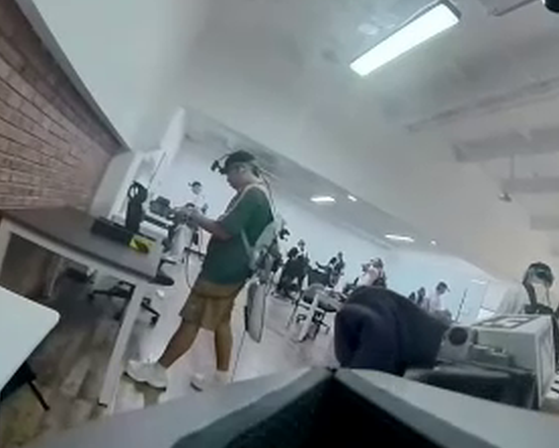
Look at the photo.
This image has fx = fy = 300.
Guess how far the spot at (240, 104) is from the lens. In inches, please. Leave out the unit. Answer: 126.3
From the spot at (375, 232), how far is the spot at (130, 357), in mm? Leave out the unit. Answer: 3712
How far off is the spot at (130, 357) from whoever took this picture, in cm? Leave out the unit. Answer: 204.6
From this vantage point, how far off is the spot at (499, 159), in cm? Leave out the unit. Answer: 333.1
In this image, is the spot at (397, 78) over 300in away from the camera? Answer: no
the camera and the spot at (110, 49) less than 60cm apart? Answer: no
